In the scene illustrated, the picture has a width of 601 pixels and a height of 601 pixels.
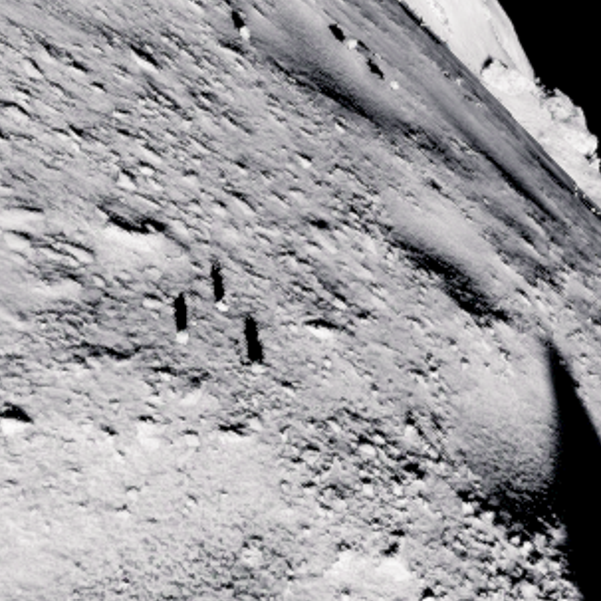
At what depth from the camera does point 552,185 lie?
18.6 feet

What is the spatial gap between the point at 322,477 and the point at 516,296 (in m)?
1.90

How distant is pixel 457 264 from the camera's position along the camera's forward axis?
2.86m

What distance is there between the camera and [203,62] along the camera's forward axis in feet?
8.42

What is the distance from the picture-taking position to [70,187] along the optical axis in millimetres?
1696

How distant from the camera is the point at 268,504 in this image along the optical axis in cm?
139

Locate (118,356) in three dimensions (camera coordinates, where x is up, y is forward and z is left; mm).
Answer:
(-131, 1431, 385)

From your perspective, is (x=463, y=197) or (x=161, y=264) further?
(x=463, y=197)

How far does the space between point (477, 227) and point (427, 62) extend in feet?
7.39

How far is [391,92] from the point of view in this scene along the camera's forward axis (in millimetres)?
3805

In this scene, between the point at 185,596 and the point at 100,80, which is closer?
the point at 185,596

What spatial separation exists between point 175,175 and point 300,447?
0.91 meters

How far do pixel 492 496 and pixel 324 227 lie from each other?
3.63 feet

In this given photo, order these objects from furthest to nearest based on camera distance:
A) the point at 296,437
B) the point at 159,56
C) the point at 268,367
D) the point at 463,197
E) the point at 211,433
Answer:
the point at 463,197
the point at 159,56
the point at 268,367
the point at 296,437
the point at 211,433

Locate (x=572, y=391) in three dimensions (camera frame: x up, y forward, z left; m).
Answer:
(-0.43, 2.78, -1.27)

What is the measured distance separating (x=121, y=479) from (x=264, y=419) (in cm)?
41

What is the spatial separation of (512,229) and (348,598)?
9.21 feet

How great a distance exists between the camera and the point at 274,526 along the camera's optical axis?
1361mm

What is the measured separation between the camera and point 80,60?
82.0 inches

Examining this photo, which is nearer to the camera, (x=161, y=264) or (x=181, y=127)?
(x=161, y=264)

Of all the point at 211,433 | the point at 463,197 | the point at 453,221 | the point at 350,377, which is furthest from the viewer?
the point at 463,197

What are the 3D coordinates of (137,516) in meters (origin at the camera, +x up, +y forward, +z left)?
(-0.42, 1.21, 0.30)

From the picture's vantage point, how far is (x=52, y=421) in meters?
1.25
